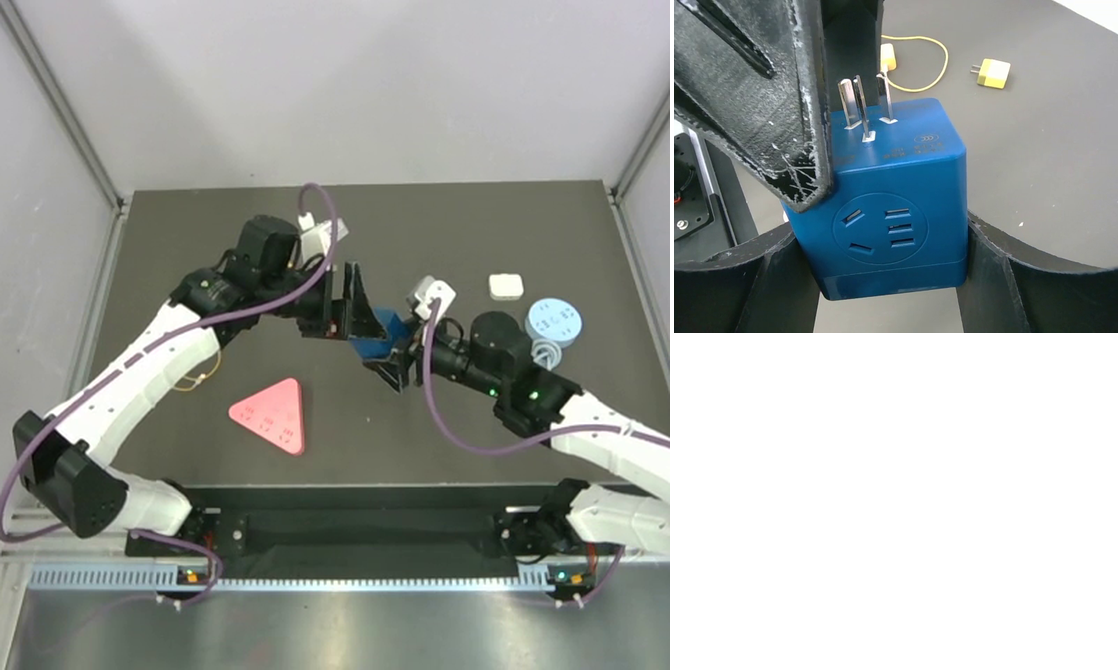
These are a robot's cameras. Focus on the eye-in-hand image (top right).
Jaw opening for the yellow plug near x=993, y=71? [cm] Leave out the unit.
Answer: 4.6
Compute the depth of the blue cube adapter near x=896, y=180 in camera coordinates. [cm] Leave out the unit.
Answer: 7.9
